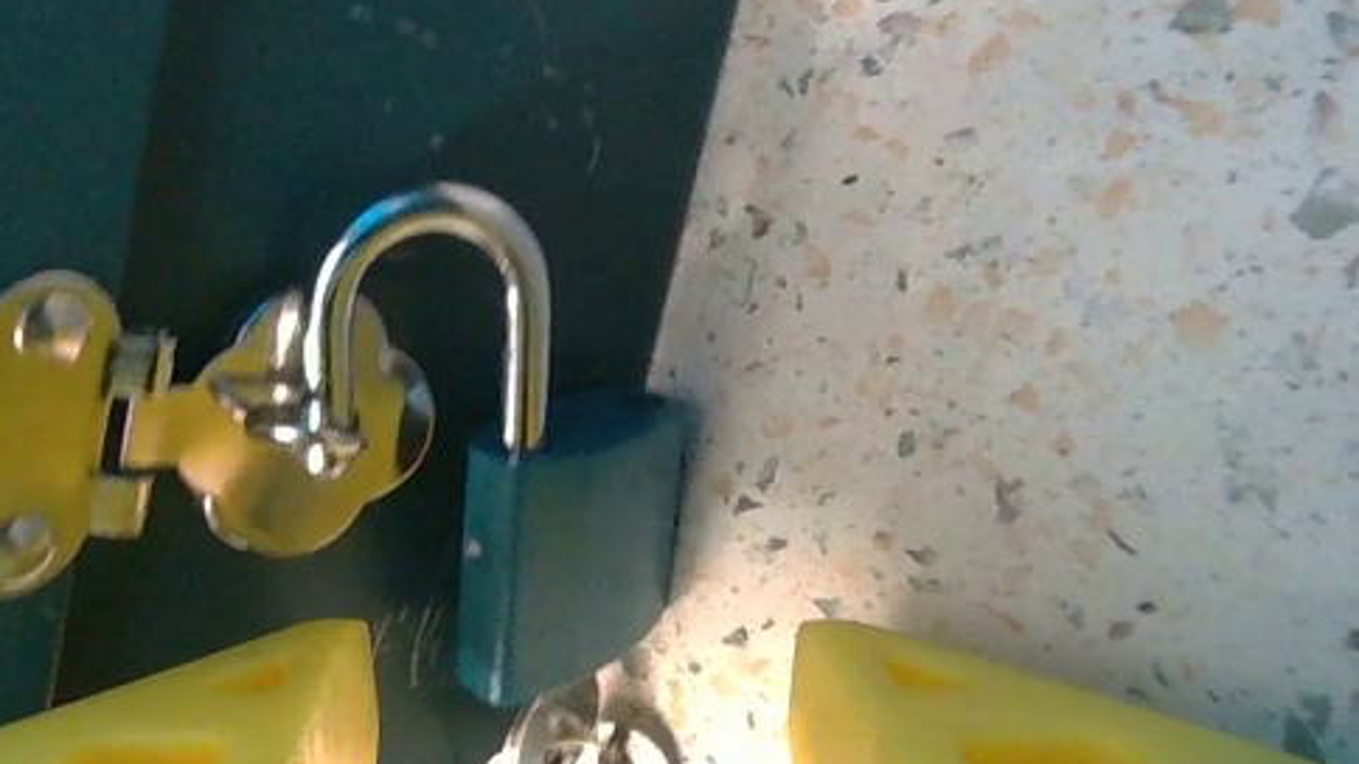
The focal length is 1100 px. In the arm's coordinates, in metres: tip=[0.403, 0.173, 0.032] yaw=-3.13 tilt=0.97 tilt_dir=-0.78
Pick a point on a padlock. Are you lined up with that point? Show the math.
Padlock: pixel (568, 540)
Spot straight below the gripper: (746, 644)
Error right in the image: about -0.006 m
Error up in the image: about 0.010 m
Image right, in the arm's axes = (cos(yaw), sin(yaw)) = (cos(-3.13), sin(-3.13)) = (-1.000, -0.012)
Image up, in the arm's axes = (-sin(yaw), cos(yaw)) = (0.012, -1.000)
Move = error right * image right + error up * image up = -0.006 * (-1.000, -0.012) + 0.010 * (0.012, -1.000) = (0.006, -0.010) m
New position = tip + move = (0.403, 0.173) + (0.006, -0.010) = (0.409, 0.163) m
Length of the move = sqrt(0.006^2 + (-0.010)^2) = 0.012 m
Lined up (within 0.02 m)? 0.012 < 0.02, so yes
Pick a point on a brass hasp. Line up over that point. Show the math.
Brass hasp: pixel (169, 428)
Spot straight below the gripper: (746, 644)
Error right in the image: about -0.008 m
Error up in the image: about 0.020 m
Image right, in the arm's axes = (cos(yaw), sin(yaw)) = (cos(-3.13), sin(-3.13)) = (-1.000, -0.012)
Image up, in the arm's axes = (-sin(yaw), cos(yaw)) = (0.012, -1.000)
Move = error right * image right + error up * image up = -0.008 * (-1.000, -0.012) + 0.020 * (0.012, -1.000) = (0.008, -0.020) m
New position = tip + move = (0.403, 0.173) + (0.008, -0.020) = (0.411, 0.153) m
Length of the move = sqrt(0.008^2 + (-0.020)^2) = 0.022 m
Already lined up (within 0.02 m)? 0.022 >= 0.02, so no
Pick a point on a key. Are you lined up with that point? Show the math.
Key: pixel (568, 751)
Spot straight below the gripper: (746, 644)
Error right in the image: about -0.023 m
Error up in the image: about -0.014 m
Image right, in the arm's axes = (cos(yaw), sin(yaw)) = (cos(-3.13), sin(-3.13)) = (-1.000, -0.012)
Image up, in the arm's axes = (-sin(yaw), cos(yaw)) = (0.012, -1.000)
Move = error right * image right + error up * image up = -0.023 * (-1.000, -0.012) + (-0.014) * (0.012, -1.000) = (0.023, 0.014) m
New position = tip + move = (0.403, 0.173) + (0.023, 0.014) = (0.426, 0.187) m
Length of the move = sqrt(0.023^2 + 0.014^2) = 0.027 m
Lined up (within 0.02 m)? 0.027 >= 0.02, so no
